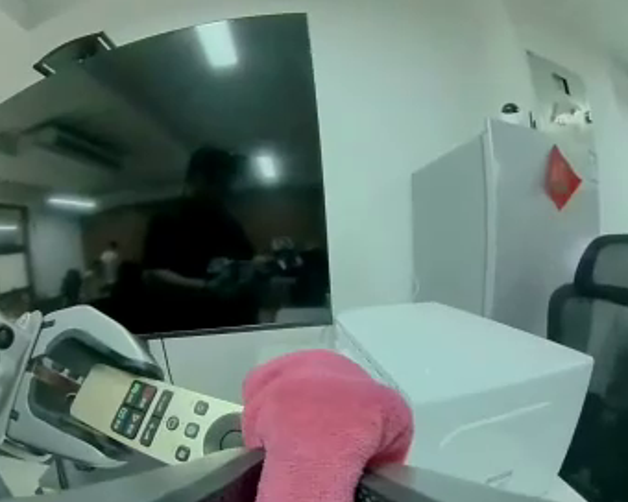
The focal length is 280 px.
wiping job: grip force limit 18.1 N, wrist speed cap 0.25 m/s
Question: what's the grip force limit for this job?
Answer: 18.1 N

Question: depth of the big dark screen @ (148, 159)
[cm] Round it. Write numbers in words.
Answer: fifty-six centimetres

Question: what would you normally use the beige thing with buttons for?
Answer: controlling a TV or similar device

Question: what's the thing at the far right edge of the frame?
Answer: It's a black office-style chair, only partly in view.

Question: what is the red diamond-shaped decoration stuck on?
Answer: It's on the front of the tall grey-white cabinet or fridge.

